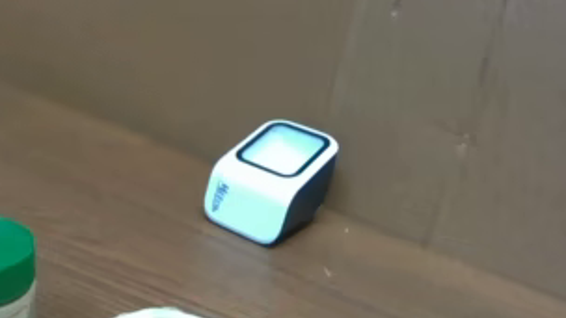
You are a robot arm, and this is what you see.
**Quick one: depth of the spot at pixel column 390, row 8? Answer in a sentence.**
The depth is 62.5 cm.

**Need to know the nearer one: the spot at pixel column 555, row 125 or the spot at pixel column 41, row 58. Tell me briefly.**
Should be the spot at pixel column 555, row 125.

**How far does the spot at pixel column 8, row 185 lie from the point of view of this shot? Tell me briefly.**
58.8 cm or so.

